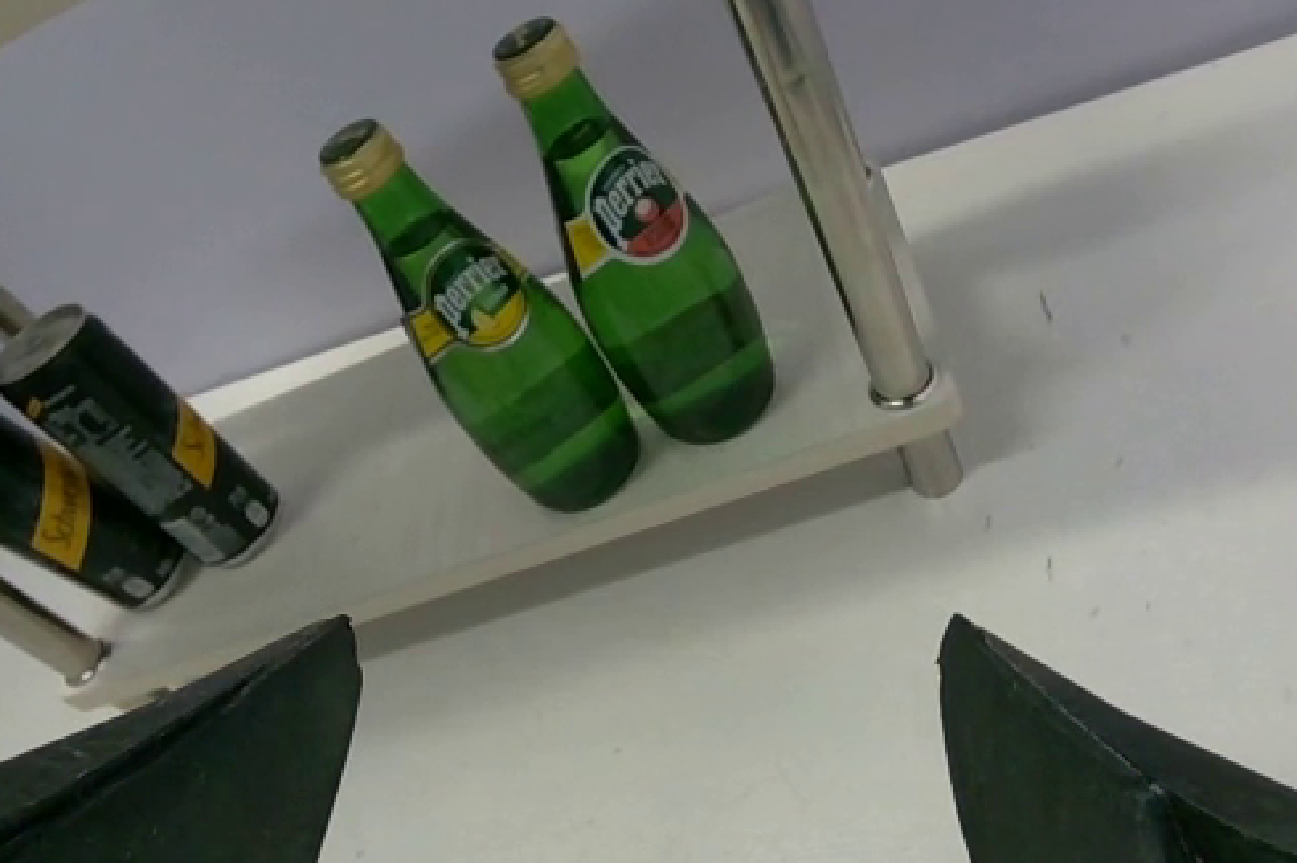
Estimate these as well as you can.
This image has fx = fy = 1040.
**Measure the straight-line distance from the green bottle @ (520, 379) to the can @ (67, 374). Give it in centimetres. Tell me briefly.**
Somewhere around 22.2 centimeters.

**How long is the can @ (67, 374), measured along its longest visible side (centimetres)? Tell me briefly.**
15.0 centimeters end to end.

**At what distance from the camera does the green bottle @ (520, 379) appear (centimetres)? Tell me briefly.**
I'd say 42.1 centimeters.

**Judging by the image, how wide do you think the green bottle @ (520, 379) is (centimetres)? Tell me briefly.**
roughly 5.3 centimeters

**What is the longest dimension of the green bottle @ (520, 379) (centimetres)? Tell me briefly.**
Approximately 18.5 centimeters.

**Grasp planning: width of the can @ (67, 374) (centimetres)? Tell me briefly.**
Roughly 5.3 centimeters.

